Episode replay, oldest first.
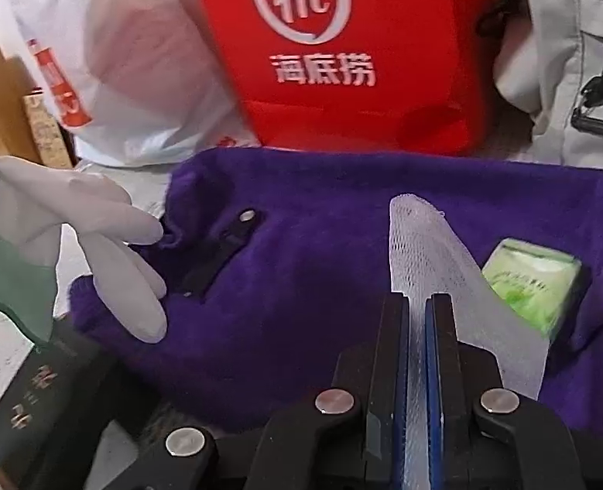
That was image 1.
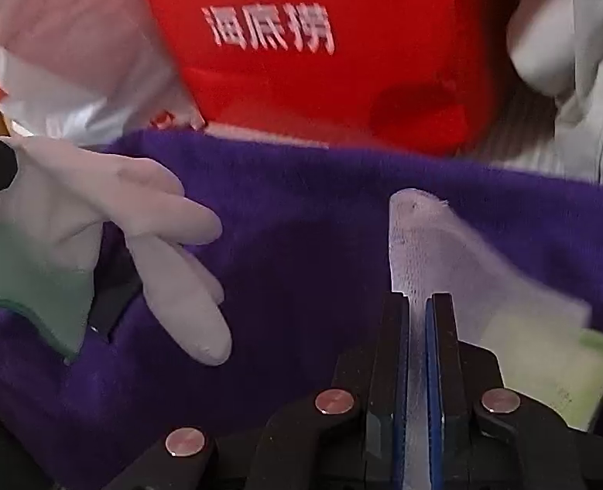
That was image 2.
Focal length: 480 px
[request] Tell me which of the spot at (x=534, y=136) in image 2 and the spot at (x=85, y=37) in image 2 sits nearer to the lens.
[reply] spot at (x=534, y=136) in image 2
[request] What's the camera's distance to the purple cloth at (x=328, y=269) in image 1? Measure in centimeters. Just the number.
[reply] 33.3
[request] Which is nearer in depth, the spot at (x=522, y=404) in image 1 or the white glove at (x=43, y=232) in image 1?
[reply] spot at (x=522, y=404) in image 1
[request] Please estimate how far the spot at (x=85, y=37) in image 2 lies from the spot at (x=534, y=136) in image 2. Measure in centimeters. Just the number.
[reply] 32.9
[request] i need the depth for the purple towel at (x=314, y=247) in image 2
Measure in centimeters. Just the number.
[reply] 25.6
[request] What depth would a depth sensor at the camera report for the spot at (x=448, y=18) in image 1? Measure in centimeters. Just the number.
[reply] 27.3
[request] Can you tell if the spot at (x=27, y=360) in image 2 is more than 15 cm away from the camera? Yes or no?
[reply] Yes.
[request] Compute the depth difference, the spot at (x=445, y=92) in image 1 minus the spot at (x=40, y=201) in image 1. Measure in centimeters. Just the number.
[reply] 10.4
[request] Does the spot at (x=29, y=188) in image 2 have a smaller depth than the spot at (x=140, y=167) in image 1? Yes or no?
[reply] Yes.
